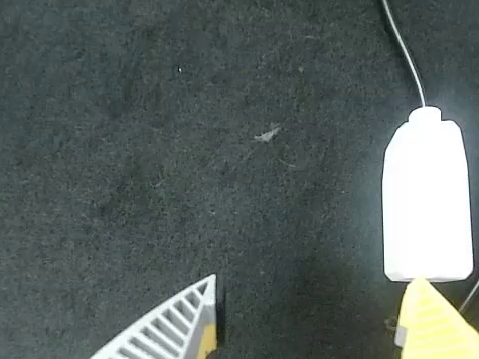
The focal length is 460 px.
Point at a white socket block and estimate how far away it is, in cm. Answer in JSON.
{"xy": [427, 194], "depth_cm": 13.4}
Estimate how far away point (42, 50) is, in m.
0.174
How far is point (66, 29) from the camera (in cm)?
17.5
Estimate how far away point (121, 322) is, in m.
0.162
